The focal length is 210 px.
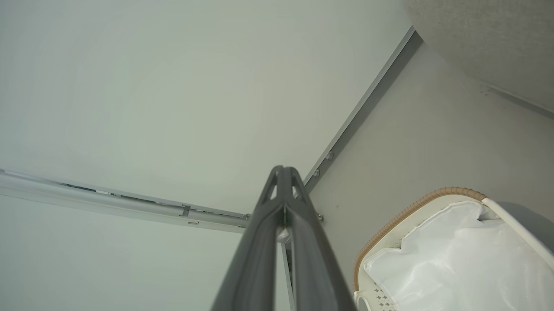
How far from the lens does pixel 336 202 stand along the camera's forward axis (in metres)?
0.72

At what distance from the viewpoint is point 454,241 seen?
1.148 feet

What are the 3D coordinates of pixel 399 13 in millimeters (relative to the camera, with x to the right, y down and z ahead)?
(305, -353, 508)

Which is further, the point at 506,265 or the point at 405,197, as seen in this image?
the point at 405,197

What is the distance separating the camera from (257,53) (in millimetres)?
531

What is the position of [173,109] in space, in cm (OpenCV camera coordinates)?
(-29.0, -12.9, 58.7)

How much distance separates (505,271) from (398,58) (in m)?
0.58

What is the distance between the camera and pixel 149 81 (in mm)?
532

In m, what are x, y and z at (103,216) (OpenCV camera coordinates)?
(-0.526, 0.186, 0.621)

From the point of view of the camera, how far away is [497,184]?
0.34 metres

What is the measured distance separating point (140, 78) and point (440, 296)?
79.1 cm

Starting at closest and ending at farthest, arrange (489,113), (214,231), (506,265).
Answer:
(506,265) → (489,113) → (214,231)

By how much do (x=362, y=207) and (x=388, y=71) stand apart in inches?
16.92

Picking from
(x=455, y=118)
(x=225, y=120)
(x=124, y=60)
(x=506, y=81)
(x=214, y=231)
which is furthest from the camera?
(x=214, y=231)

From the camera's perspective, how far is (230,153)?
70.2cm

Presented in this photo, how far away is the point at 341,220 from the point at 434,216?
0.36 meters

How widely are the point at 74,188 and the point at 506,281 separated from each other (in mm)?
1049

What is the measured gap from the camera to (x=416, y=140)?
1.672 feet

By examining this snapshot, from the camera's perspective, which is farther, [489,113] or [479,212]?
[489,113]

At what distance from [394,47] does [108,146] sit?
0.86m

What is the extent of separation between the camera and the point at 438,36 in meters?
0.25

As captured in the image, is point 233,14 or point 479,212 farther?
point 233,14

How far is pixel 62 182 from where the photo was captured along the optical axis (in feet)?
2.17
